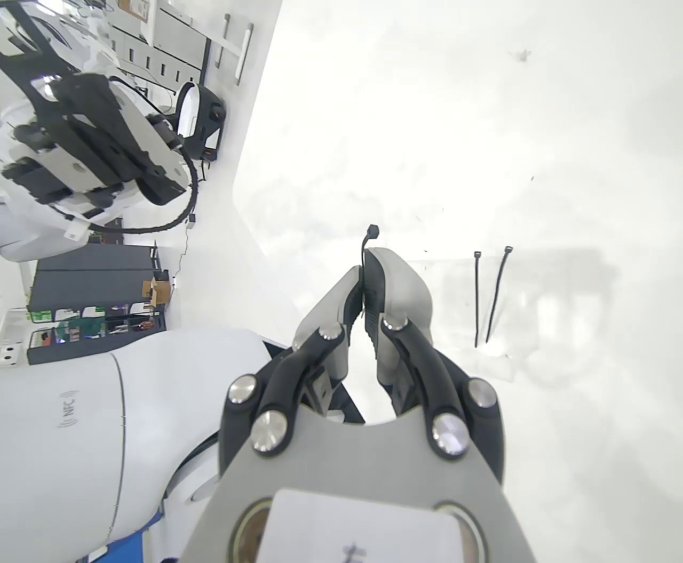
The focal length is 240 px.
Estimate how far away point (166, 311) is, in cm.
408.2
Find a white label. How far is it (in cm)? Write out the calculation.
Pixel: (353, 527)
Edges: (265, 526), (461, 526)
Span in pixels = 461 − 265 = 196 px
Physical span ≈ 3.8 cm
Distance = focal length × physical span / span in pixels = 240 × 3.8 / 196 = 4.7 cm
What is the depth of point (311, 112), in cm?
39.4
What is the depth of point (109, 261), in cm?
369.5
